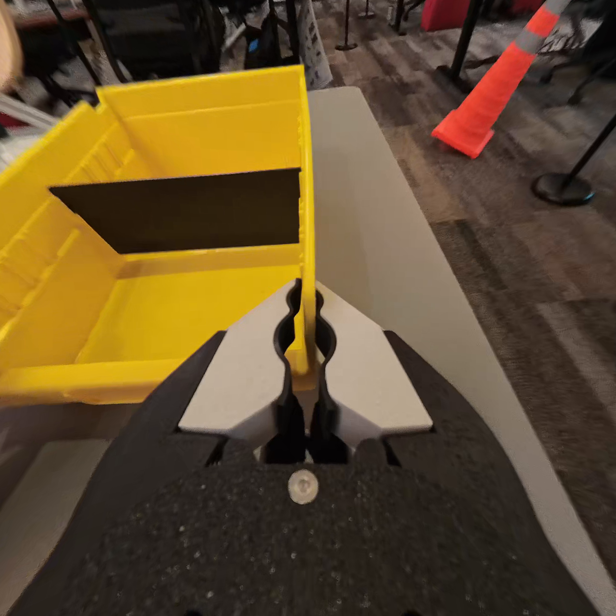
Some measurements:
I'm trying to figure out how much farther back the spot at 484,52 is than the spot at 42,385. Any idea? Measure in feet. Just the number.
7.5
Which is closer: the spot at 84,365, the spot at 21,41?
spot at 84,365
How far into the scene is the spot at 379,72, counting from the camera? Measure in feet. Just the number.
7.8
Next: the spot at 546,139 or the spot at 47,319, which is closer to the camera?
spot at 47,319
Kindly provide the distance between the spot at 546,139 and the spot at 47,319. Measure in feet. Just the number.
7.6
